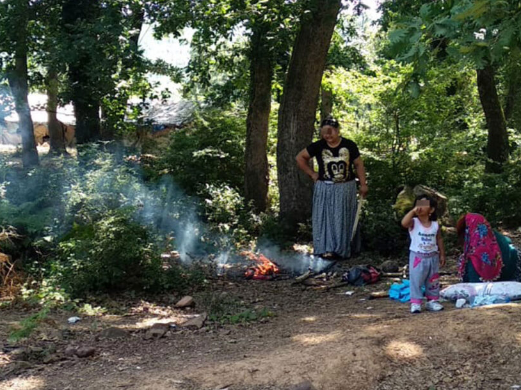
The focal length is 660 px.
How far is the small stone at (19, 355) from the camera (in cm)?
515.6
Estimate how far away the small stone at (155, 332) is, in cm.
596.9
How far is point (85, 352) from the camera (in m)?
5.223
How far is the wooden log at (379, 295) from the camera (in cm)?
719.5
